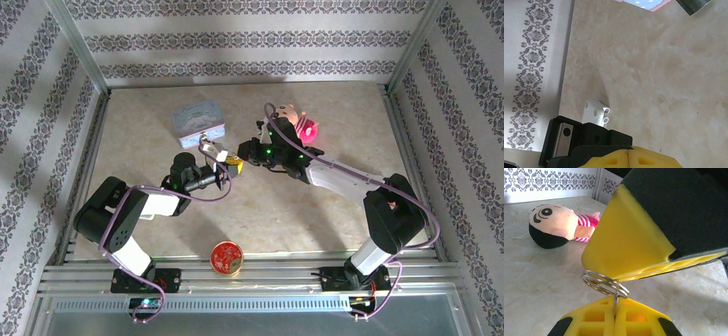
Could you figure out which of point (514,123) and point (685,100) is farther away? point (514,123)
How far from point (511,122) is point (719,64)? 56.8 cm
Depth reading at point (719,64)? 24.1 cm
Check: point (525,11) nearer than 100 cm to camera? yes
